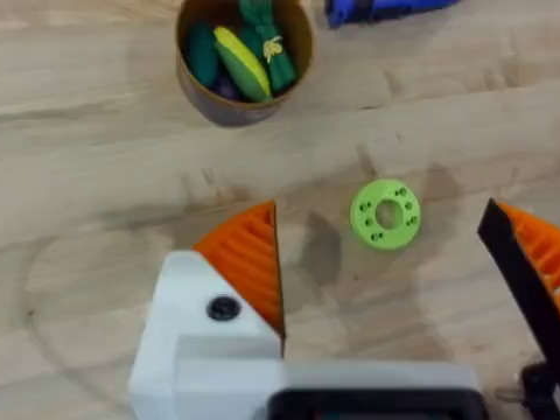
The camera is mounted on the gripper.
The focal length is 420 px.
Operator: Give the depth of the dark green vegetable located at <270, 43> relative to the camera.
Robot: ~47.9 centimetres
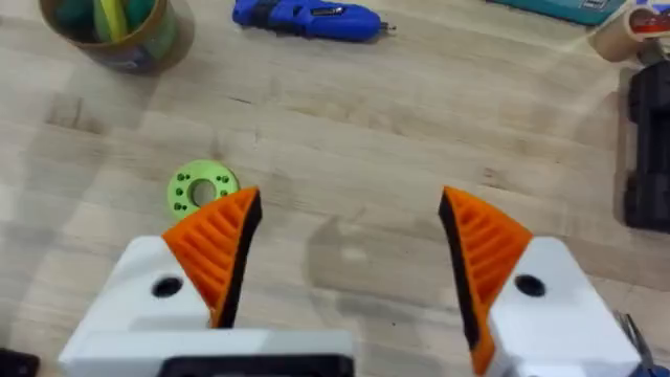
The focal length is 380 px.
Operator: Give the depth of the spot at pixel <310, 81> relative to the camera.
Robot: ~59.2 centimetres
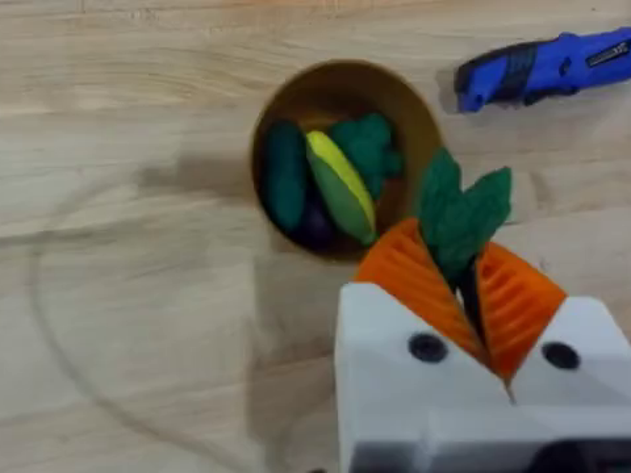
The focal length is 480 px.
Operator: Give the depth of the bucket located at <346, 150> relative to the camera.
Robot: ~38.5 centimetres
